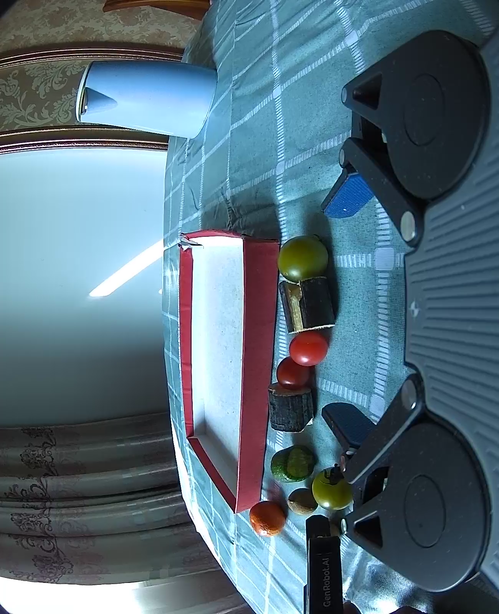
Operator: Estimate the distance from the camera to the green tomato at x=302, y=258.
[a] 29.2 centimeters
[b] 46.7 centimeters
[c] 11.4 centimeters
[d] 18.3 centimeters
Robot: [d] 18.3 centimeters
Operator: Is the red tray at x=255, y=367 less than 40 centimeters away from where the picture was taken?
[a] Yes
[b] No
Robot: [a] Yes
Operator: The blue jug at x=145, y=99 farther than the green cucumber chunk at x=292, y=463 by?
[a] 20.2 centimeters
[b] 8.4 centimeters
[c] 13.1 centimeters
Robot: [c] 13.1 centimeters
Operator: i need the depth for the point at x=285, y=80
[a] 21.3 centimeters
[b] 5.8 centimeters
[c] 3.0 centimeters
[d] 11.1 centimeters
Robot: [a] 21.3 centimeters
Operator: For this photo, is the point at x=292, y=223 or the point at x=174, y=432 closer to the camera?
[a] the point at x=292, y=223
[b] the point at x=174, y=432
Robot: [a] the point at x=292, y=223
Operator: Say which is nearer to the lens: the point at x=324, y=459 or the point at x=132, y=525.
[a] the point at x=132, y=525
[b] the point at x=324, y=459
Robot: [b] the point at x=324, y=459
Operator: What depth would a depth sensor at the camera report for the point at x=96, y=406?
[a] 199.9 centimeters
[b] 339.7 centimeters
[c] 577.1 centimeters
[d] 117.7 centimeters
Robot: [d] 117.7 centimeters
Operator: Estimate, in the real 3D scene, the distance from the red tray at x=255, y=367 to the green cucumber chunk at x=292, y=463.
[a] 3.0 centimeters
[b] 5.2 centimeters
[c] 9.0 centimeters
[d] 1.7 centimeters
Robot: [c] 9.0 centimeters
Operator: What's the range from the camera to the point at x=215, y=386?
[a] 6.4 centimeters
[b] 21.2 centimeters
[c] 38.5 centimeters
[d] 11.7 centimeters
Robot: [c] 38.5 centimeters
